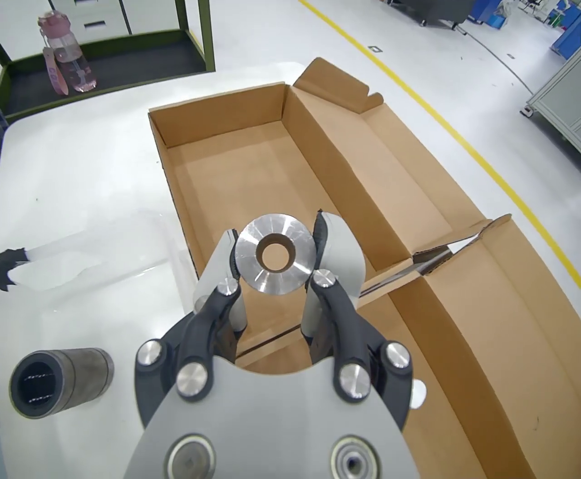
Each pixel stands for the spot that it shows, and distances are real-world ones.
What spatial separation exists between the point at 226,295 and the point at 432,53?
125.63 inches

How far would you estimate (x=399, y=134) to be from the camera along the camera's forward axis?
0.432 metres

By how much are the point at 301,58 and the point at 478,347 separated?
6.712 ft

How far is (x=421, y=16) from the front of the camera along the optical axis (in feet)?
7.841

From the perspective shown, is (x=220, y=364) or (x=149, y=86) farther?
(x=149, y=86)

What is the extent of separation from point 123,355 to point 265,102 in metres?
0.394

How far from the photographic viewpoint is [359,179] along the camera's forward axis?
0.268 metres

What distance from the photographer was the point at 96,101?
380mm

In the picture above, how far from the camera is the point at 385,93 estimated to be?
1.560 meters

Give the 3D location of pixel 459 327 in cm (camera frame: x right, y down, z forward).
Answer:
(17.9, 9.5, 20.5)

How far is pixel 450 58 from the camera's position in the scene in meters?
2.111

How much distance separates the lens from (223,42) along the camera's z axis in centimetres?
158.4

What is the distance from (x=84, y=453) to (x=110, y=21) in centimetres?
203.8

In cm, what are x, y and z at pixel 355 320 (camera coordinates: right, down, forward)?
(2.6, 3.0, 7.4)

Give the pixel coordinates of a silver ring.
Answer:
[274,259]

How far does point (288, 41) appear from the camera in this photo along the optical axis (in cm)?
172.9

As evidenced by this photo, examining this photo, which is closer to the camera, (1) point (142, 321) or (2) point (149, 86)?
(1) point (142, 321)

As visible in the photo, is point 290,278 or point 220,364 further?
point 290,278
